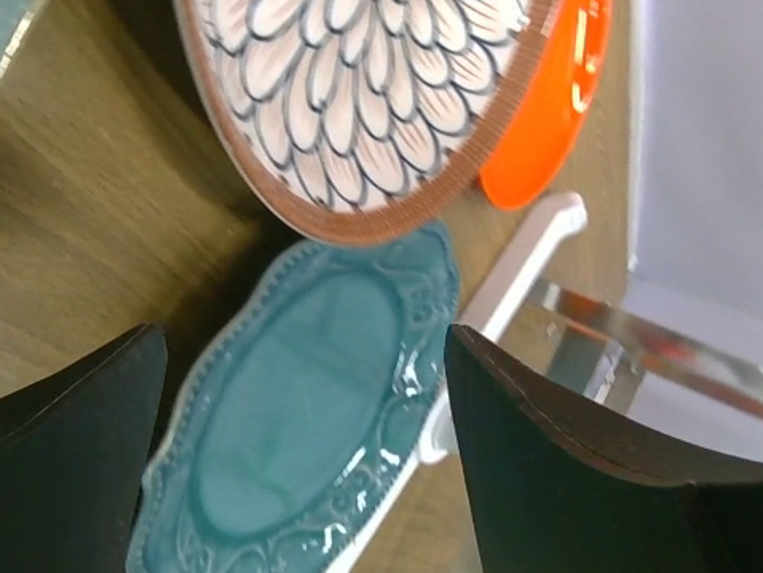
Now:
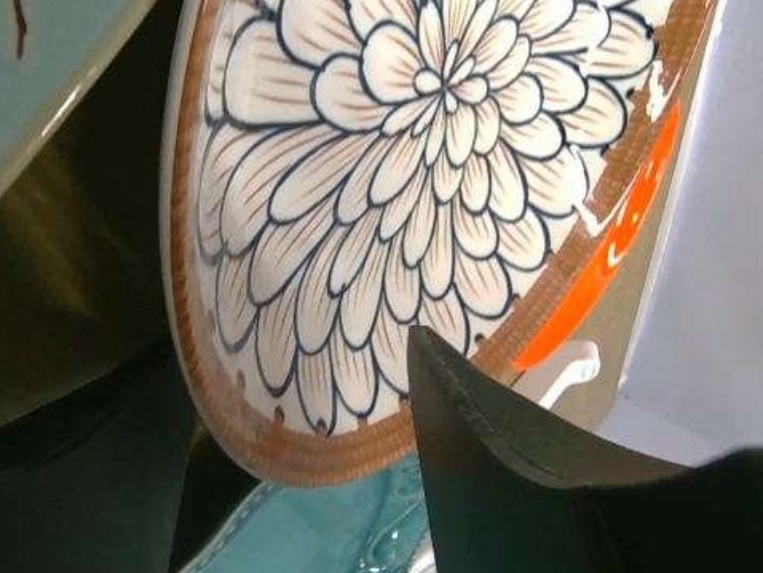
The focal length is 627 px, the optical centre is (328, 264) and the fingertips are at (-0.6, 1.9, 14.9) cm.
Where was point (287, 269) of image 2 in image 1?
[272, 77]
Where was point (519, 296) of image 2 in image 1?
[476, 114]
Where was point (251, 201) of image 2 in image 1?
[233, 13]
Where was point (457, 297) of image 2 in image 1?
[423, 120]
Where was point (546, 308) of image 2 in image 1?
[501, 121]
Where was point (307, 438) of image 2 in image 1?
[310, 205]
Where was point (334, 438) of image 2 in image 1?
[334, 214]
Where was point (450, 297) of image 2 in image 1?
[417, 120]
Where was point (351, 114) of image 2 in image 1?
out of view
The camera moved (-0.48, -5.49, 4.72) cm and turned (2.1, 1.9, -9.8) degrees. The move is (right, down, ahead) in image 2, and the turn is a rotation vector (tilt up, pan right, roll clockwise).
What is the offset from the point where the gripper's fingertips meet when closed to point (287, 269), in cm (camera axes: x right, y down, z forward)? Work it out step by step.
Same point in image 1: (272, 77)
Lens distortion: small
Without the rotation = (272, 77) rotated by (-2.1, -1.9, 9.8) degrees = (282, 93)
Parallax in y = 93 - 269 = -176 px
Pixels from centre = 93 - 264 = -171 px
Depth = (focal length * move down - pixels from centre * move ahead) / parallax = (627 * (-5.49) - (-171) * 4.72) / (-176) = (-3442.23 - (-807.12)) / (-176) = -2635.11 / (-176) = 15.0 cm
Right of the camera = (x - centre x) * depth / focal length = (287 - 328) * 15.0 / 627 = -1.0 cm
Down from the camera = (y - centre y) * depth / focal length = (269 - 264) * 15.0 / 627 = 0.1 cm
Offset = (right, down, depth) - fingertips = (-1.0, 0.1, 15.0) - (-0.6, 1.9, 14.9) = (-0.4, -1.8, 0.1) cm
Between the fingers? maybe
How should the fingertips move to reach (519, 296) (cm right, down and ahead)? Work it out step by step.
Same point in image 1: (476, 114)
Lens distortion: small
Without the rotation = (476, 114) rotated by (-2.1, -1.9, 9.8) degrees = (474, 164)
Parallax in y = 164 - 296 = -132 px
Pixels from centre = 164 - 264 = -100 px
Depth = (focal length * move down - pixels from centre * move ahead) / parallax = (627 * (-5.49) - (-100) * 4.72) / (-132) = (-3442.23 - (-472)) / (-132) = -2970.23 / (-132) = 22.5 cm
Right of the camera = (x - centre x) * depth / focal length = (519 - 328) * 22.5 / 627 = 6.9 cm
Down from the camera = (y - centre y) * depth / focal length = (296 - 264) * 22.5 / 627 = 1.1 cm
Offset = (right, down, depth) - fingertips = (6.9, 1.1, 22.5) - (-0.6, 1.9, 14.9) = (7.5, -0.8, 7.6) cm
Between the fingers? no
